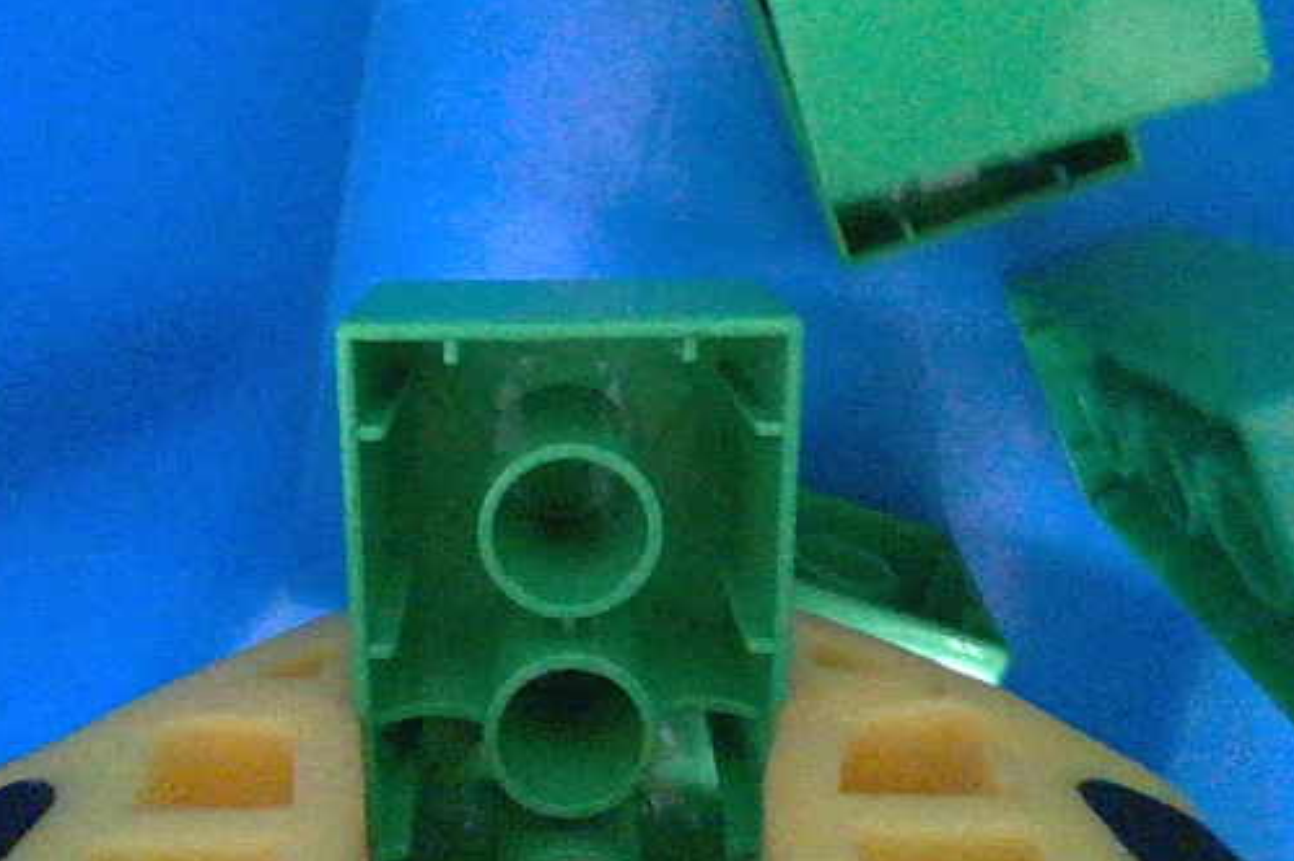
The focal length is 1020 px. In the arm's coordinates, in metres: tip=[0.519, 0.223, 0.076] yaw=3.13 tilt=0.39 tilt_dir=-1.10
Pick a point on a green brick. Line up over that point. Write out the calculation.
Green brick: at (571, 545)
Going straight down, the gripper lands at: (562, 669)
Offset right in the image ≈ 0.003 m
Offset up in the image ≈ 0.016 m
Image right, in the arm's axes = (cos(yaw), sin(yaw)) = (cos(3.13), sin(3.13)) = (-1.000, 0.012)
Image up, in the arm's axes = (-sin(yaw), cos(yaw)) = (-0.012, -1.000)
Move = offset right × image right + offset up × image up = 0.003 × (-1.000, 0.012) + 0.016 × (-0.012, -1.000) = (-0.003, -0.016) m
Goal = tip + move = (0.519, 0.223) + (-0.003, -0.016) = (0.516, 0.207) m
Length of the move = √((-0.003)² + (-0.016)²) = 0.016 m
Lined up to begin with (within 0.02 m)? 0.016 < 0.02, so yes
